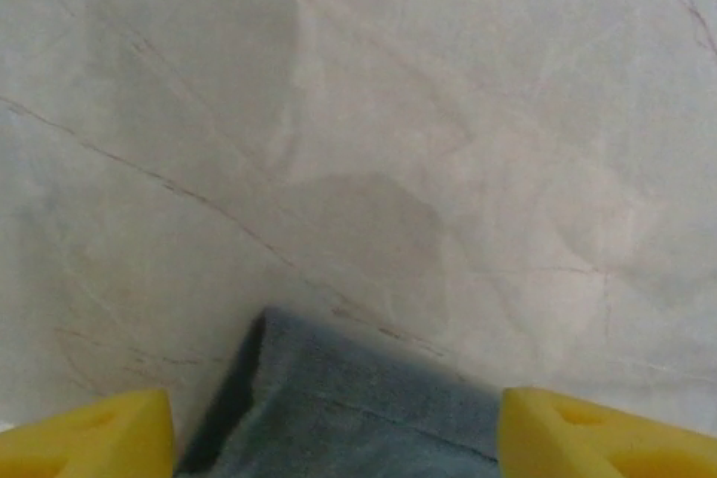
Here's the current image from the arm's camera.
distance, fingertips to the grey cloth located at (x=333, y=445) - 1.8 centimeters
